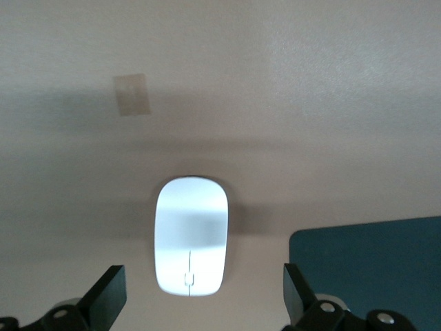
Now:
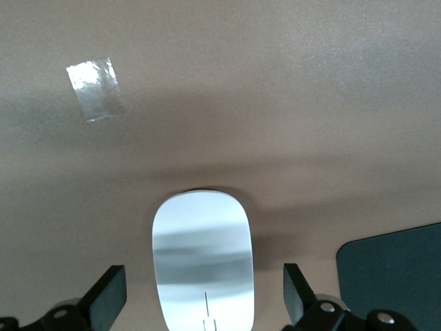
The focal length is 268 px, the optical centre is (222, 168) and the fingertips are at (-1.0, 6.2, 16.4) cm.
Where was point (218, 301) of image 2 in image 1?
[198, 259]
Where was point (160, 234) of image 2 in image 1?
[162, 208]
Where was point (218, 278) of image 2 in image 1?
[201, 243]
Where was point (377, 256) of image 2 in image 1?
[319, 244]
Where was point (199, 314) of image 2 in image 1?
[182, 268]
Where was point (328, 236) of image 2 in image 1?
[285, 224]
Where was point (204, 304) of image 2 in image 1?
[188, 260]
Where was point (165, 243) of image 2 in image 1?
[166, 214]
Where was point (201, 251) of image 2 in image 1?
[192, 222]
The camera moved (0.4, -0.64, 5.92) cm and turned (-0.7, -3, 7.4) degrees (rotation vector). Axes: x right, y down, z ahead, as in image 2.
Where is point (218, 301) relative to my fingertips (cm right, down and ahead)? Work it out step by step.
Match in image 1: (198, 259)
Lens distortion: small
With the camera's turn undone = (198, 259) rotated by (0.7, 3, -7.4) degrees = (224, 257)
Parallax in y = 257 - 301 = -44 px
Pixels from centre = 257 - 168 = 89 px
Depth = (focal length × move down - pixels from centre × move ahead) / parallax = (268 × (-0.64) - 89 × 5.92) / (-44) = (-171.52 - 526.88) / (-44) = -698.4 / (-44) = 15.9 cm
Right of the camera = (x - centre x) × depth / focal length = (218 - 222) × 15.9 / 268 = -0.2 cm
Down from the camera = (y - centre y) × depth / focal length = (301 - 168) × 15.9 / 268 = 7.9 cm
From the fingertips = (right, down, depth) - fingertips = (-0.2, 7.9, 15.9) - (-1.0, 6.2, 16.4) = (0.8, 1.7, -0.5) cm
Is that point where the fingertips would close? maybe
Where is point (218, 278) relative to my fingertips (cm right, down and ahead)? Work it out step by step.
Match in image 1: (201, 243)
Lens distortion: small
With the camera's turn undone = (201, 243) rotated by (0.7, 3, -7.4) degrees = (225, 241)
Parallax in y = 241 - 278 = -37 px
Pixels from centre = 241 - 168 = 73 px
Depth = (focal length × move down - pixels from centre × move ahead) / parallax = (268 × (-0.64) - 73 × 5.92) / (-37) = (-171.52 - 432.16) / (-37) = -603.68 / (-37) = 16.3 cm
Right of the camera = (x - centre x) × depth / focal length = (218 - 222) × 16.3 / 268 = -0.2 cm
Down from the camera = (y - centre y) × depth / focal length = (278 - 168) × 16.3 / 268 = 6.7 cm
From the fingertips = (right, down, depth) - fingertips = (-0.2, 6.7, 16.3) - (-1.0, 6.2, 16.4) = (0.8, 0.5, -0.1) cm
Is that point where the fingertips would close? yes
